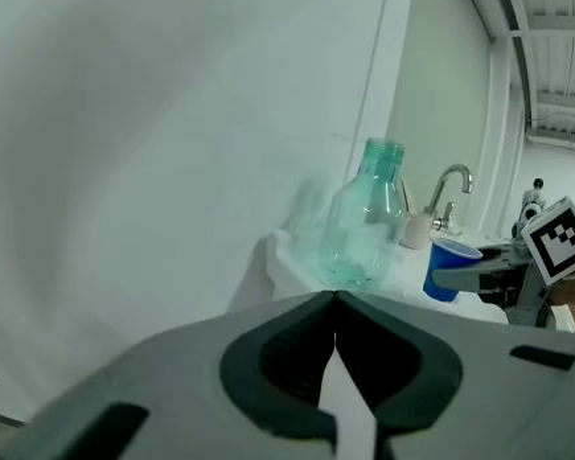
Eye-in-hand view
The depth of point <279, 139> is 30.8 cm.
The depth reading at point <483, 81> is 79.4 cm.
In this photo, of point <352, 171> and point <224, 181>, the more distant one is point <352, 171>.
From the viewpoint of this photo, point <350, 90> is 31.4 cm away.
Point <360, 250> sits 28.7 cm from the camera.
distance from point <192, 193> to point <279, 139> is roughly 16.0 cm
